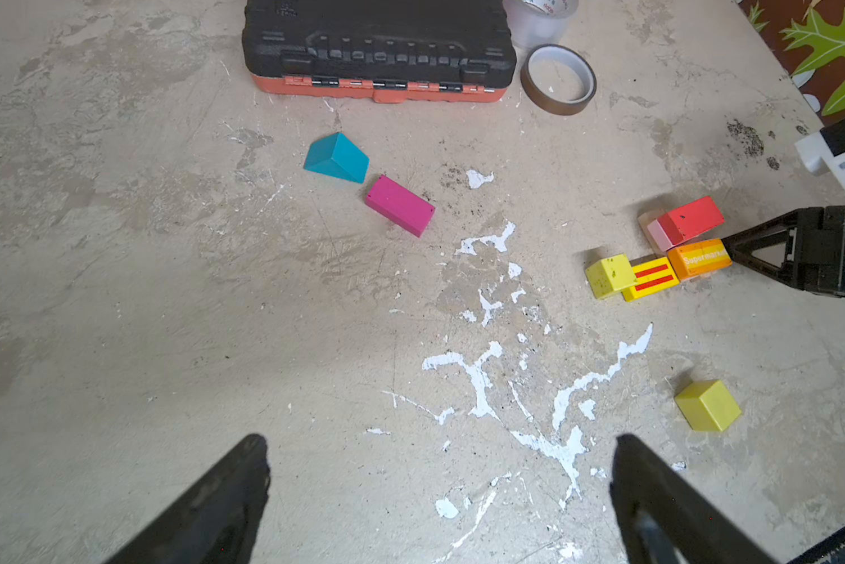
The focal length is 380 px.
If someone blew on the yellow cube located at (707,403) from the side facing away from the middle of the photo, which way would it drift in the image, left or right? left
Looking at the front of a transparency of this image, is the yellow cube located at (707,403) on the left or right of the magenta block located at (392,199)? right
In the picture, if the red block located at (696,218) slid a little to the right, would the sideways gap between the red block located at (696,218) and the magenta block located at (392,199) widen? yes
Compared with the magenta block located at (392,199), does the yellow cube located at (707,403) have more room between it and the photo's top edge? yes
